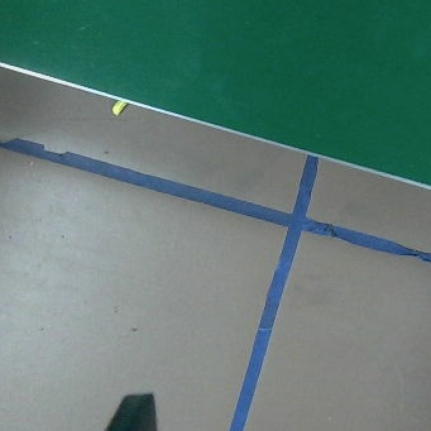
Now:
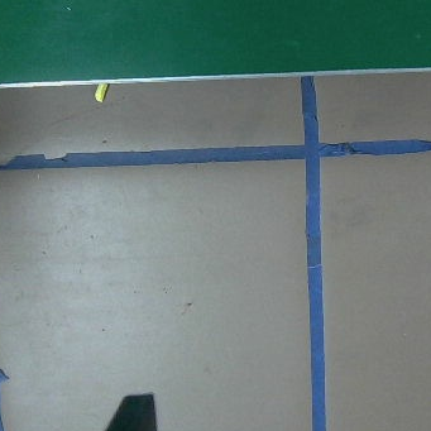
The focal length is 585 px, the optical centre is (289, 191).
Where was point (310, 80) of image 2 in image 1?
[316, 159]
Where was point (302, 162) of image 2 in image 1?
[285, 229]
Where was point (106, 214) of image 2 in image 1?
[85, 219]
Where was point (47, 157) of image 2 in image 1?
[46, 148]
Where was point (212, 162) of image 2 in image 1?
[202, 203]
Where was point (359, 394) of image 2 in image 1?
out of view
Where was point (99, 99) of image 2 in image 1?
[115, 112]
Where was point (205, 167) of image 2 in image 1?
[193, 205]
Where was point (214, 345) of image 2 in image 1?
[144, 376]
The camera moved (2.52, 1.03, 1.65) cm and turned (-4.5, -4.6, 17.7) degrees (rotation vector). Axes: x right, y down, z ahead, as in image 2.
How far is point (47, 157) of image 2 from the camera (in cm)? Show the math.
Match in image 1: (46, 148)
Lens distortion: small
With the camera's turn undone = (46, 148) rotated by (4.5, 4.6, -17.7) degrees = (90, 171)
Shift in x = 90 − 47 = 43 px
Pixels from centre = 90 − 289 = -199 px
Depth = (focal length × move right − pixels from centre × move ahead) / shift = (585 × 2.52 − (-199) × 1.65) / 43 = (1474.2 − (-328.35)) / 43 = 1802.55 / 43 = 41.9 cm
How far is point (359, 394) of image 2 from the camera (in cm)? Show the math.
Match in image 1: out of view, so can't triangulate
Depth ≈ 44.8 cm
